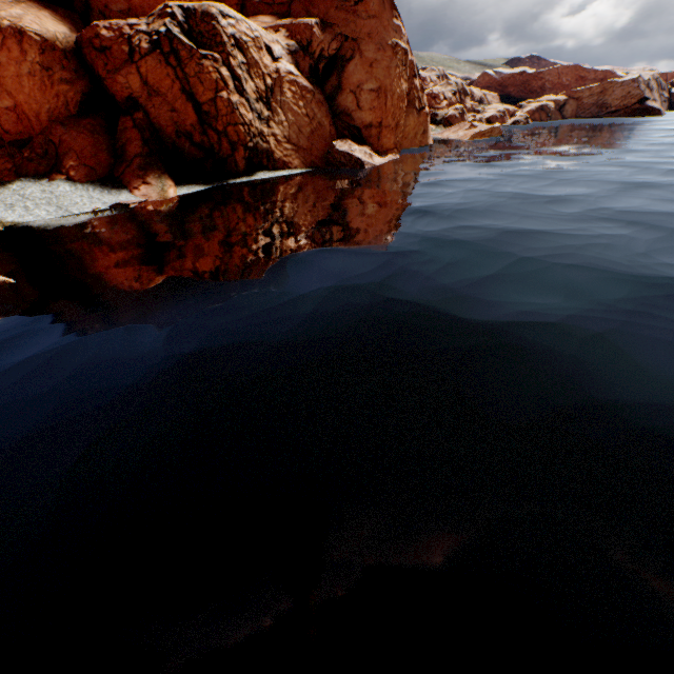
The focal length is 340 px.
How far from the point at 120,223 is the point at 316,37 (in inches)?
1394

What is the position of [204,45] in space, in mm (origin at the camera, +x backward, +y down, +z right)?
(-34469, -29783, -13518)

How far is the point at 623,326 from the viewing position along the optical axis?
11078 millimetres

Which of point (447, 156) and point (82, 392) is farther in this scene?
point (447, 156)

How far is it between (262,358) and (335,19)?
51.3 metres

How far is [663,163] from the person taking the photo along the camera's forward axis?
32.6m

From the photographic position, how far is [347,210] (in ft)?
82.1

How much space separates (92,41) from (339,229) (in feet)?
112

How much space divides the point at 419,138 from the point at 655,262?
48.7 meters

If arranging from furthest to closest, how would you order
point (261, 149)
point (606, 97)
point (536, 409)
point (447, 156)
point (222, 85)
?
1. point (606, 97)
2. point (447, 156)
3. point (261, 149)
4. point (222, 85)
5. point (536, 409)

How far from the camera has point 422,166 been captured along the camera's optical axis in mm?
38719

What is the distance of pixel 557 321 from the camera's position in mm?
11523

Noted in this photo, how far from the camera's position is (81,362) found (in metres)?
11.1

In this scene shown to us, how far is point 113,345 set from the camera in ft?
38.7

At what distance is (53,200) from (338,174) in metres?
27.3

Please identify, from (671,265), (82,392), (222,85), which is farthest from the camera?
(222,85)

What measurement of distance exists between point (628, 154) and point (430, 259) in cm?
3951

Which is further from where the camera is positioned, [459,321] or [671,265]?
[671,265]

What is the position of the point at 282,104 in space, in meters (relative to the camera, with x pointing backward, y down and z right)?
(-39.97, -27.54, -6.43)

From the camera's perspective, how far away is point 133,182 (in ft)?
107

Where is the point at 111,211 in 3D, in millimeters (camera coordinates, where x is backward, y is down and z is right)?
(-28938, -10806, -19397)

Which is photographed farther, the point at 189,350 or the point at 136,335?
the point at 136,335

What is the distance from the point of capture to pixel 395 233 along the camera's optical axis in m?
20.1
